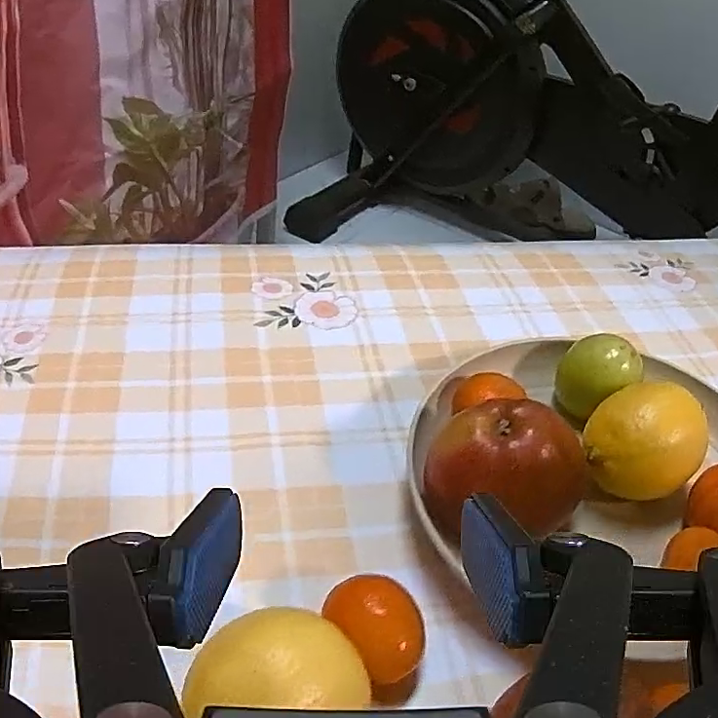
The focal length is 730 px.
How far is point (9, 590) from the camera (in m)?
0.088
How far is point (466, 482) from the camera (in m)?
0.279
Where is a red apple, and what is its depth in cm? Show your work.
Pixel: (516, 450)
Edge pixels: (424, 471), (585, 466)
Size in the image = √((585 - 424)² + (471 - 466)²) = 161 px
True size ≈ 6.7 cm
Distance = focal length · true size / size in the image = 730 · 6.7 / 161 = 30.4 cm
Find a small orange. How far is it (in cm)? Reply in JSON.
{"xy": [370, 609], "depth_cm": 24.3}
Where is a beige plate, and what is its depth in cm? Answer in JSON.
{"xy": [641, 525], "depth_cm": 31.2}
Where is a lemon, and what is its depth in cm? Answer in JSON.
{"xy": [273, 657], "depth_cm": 20.5}
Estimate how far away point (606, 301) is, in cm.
47.5
